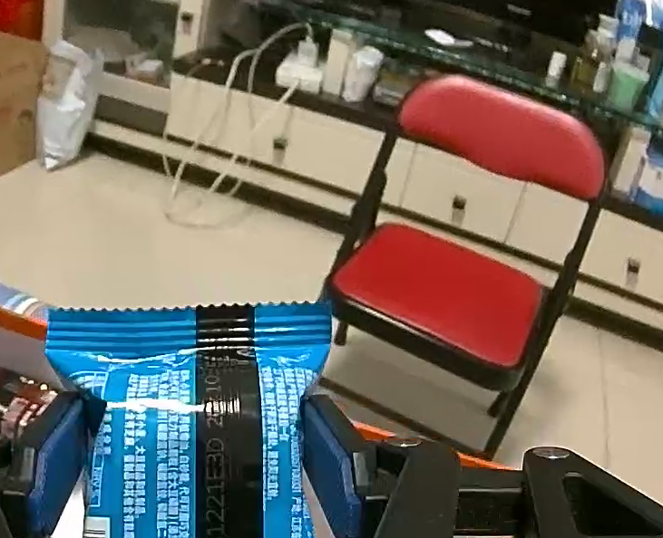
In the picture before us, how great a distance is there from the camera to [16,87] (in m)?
1.337

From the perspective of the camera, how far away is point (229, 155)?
148.1 cm

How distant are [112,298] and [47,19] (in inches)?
35.68

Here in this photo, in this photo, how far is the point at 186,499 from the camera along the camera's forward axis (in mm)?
119

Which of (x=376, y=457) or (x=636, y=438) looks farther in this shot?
(x=636, y=438)

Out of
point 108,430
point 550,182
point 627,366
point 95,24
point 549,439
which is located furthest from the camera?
point 95,24

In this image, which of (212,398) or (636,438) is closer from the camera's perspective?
(212,398)

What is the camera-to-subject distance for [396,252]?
94.2cm

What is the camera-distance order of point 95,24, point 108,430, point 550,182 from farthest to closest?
point 95,24, point 550,182, point 108,430

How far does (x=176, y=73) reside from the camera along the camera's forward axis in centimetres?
143.7

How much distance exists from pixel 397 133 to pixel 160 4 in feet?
3.013

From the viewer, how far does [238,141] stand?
145.4 cm

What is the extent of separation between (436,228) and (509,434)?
50.3 cm

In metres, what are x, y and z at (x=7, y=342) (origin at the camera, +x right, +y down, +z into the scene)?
(-0.152, 0.036, 0.293)

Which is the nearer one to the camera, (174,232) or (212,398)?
(212,398)

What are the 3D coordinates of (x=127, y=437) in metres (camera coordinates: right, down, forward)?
(-0.039, 0.033, 0.124)

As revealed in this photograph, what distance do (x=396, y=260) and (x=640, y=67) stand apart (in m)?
0.796

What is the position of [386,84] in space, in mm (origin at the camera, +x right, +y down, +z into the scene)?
(128, -398, 1434)

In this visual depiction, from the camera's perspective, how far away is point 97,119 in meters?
1.534

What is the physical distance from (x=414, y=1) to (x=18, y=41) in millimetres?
941

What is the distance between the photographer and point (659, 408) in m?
1.229

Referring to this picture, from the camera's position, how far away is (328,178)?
1.438 metres

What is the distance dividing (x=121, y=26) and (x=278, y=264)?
789 mm
